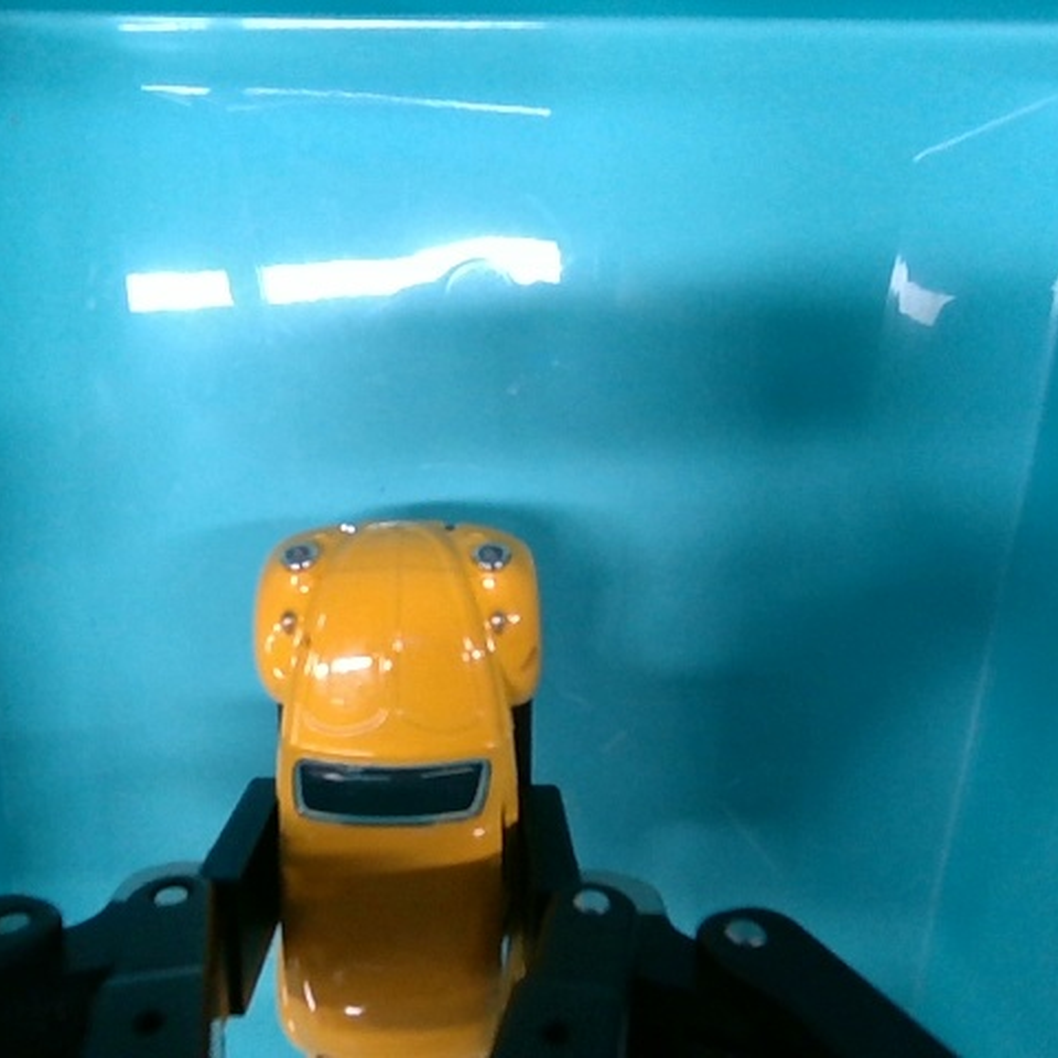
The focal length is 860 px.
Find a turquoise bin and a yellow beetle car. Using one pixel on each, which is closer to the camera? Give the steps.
Turquoise bin: pixel (754, 307), depth ≈ 16.6 cm
Yellow beetle car: pixel (397, 633), depth ≈ 13.1 cm
Depths: 13.1 < 16.6
Closer to the camera: yellow beetle car
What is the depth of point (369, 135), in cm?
16.4
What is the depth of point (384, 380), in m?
0.175
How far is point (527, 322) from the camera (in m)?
0.170
